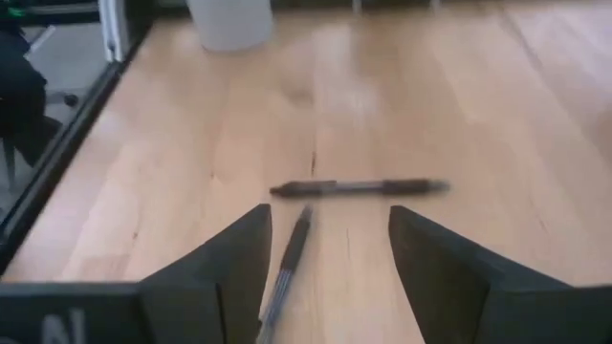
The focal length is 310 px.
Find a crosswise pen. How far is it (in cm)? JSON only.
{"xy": [359, 188], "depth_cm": 24.9}
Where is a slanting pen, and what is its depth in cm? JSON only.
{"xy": [287, 264], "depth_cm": 21.1}
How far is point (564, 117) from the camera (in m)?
0.287
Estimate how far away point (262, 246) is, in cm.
7.5
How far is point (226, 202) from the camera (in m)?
0.252
